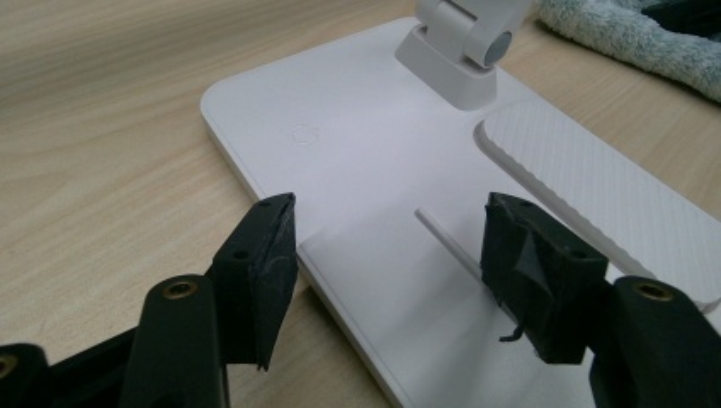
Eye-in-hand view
Report the depth value at the spot at pixel (199, 184).
13.3cm
Can you tell how far the spot at pixel (454, 31) is from the camera?
13.5cm
Need depth of the spot at pixel (691, 138) from the camera.
17.6cm
how far away is the spot at pixel (227, 58) from the camera in this shot
17.7cm
Give me the range from the camera to the spot at pixel (147, 179).
13.2cm
What's the range from the camera to the spot at pixel (82, 140)?
14.0cm
